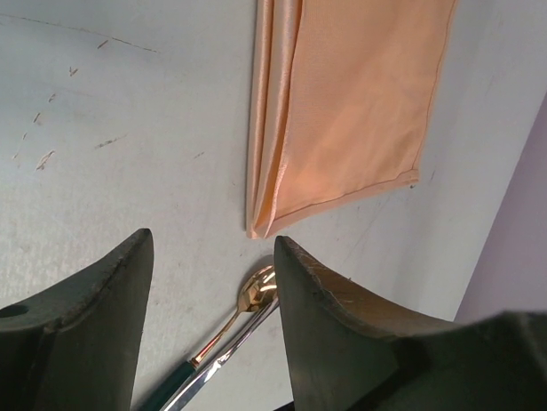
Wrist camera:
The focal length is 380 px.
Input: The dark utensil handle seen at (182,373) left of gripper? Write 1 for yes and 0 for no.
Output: 1
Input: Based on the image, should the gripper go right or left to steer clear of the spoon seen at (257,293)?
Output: left
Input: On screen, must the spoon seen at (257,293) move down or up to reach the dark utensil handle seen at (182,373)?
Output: down
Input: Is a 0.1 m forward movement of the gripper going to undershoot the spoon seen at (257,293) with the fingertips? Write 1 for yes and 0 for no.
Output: 0
